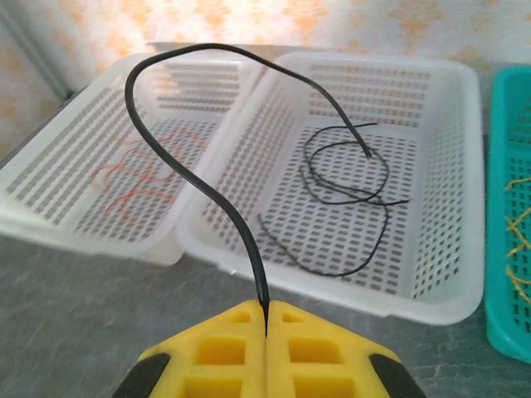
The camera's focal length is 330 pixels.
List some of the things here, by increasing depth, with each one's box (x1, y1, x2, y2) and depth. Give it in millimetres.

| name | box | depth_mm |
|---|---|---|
| teal plastic basket | [485, 67, 531, 363] | 218 |
| white plastic basket | [177, 52, 484, 324] | 315 |
| white plastic basket | [0, 51, 261, 265] | 484 |

